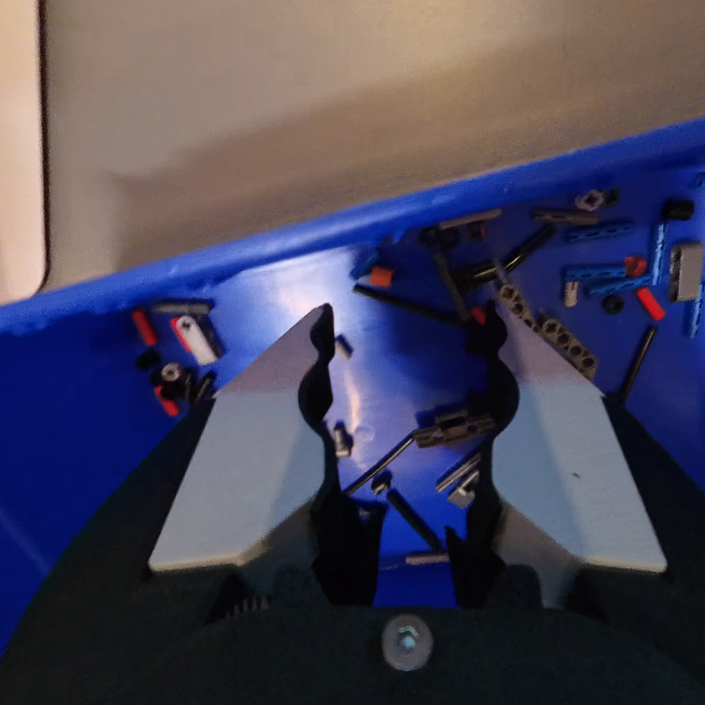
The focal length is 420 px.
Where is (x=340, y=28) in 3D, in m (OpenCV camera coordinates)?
(-0.003, -0.109, 0.142)

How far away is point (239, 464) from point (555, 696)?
0.191 feet

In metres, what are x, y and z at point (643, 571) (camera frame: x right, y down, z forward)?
(0.042, 0.031, 0.055)

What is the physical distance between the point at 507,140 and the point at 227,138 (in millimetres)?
103

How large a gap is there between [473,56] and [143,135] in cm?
12.3

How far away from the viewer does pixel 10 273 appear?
19.8cm

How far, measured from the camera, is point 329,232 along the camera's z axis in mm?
68

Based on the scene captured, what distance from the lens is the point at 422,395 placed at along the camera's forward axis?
19.2cm

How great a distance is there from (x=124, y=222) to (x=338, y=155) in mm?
92

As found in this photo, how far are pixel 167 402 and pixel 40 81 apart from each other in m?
0.130

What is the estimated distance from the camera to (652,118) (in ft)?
0.439

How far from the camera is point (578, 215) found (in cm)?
14.3

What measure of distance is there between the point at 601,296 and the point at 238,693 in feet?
0.559

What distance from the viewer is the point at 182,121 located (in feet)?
0.539

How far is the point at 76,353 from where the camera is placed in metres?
0.179

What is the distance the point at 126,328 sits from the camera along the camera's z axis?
0.200 metres

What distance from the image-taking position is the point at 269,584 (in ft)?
0.226

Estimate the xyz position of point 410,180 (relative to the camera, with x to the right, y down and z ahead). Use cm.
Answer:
(2.4, -6.6, 15.8)
